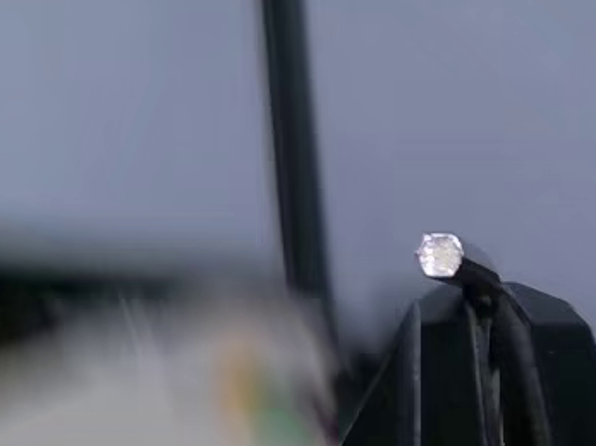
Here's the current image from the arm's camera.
Q1. What's the depth to the loose hex key at 449,263?
A1. Approx. 9.9 centimetres

Q2. checking depth order, point 581,422 or point 282,36 nearer the camera?
A2. Point 581,422

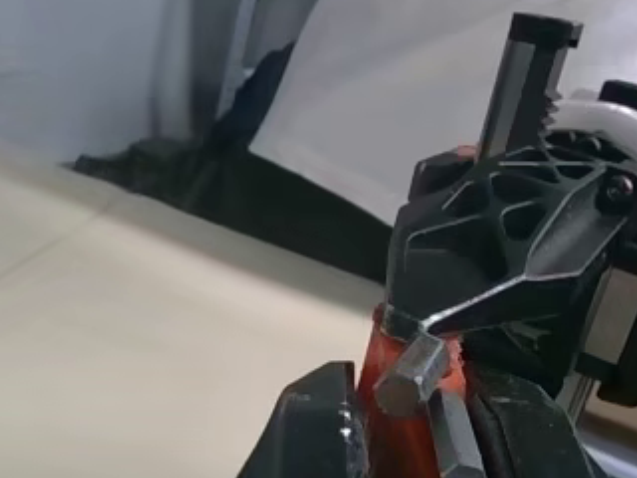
Q3. What's the depth to point 456,60?
A3. Approx. 60.6 centimetres

Q4. checking depth order, point 466,455 or point 440,247 nearer the camera?
A4. Point 466,455

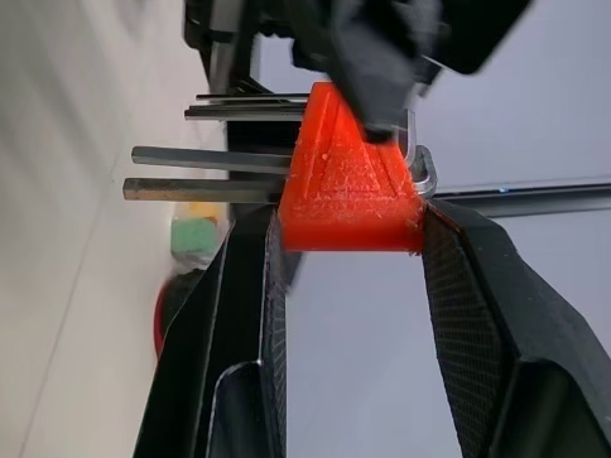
Q5. What's the depth to point 364,229?
A5. Approx. 9.9 centimetres

Q6. checking depth order, point 482,13 or the orange holder at 347,182 nearer the camera?
A6. The orange holder at 347,182

